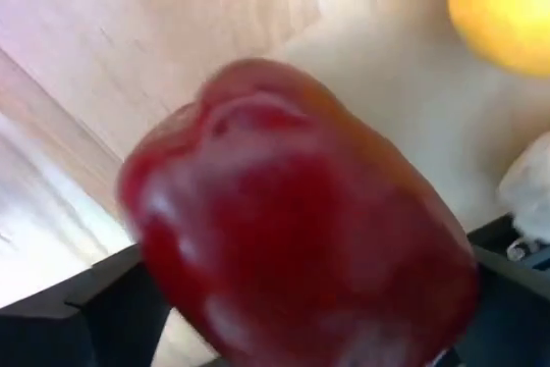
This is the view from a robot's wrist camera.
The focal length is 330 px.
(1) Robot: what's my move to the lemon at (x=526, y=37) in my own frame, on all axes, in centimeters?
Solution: 3.9 cm right / 6.1 cm up / 2.7 cm back.
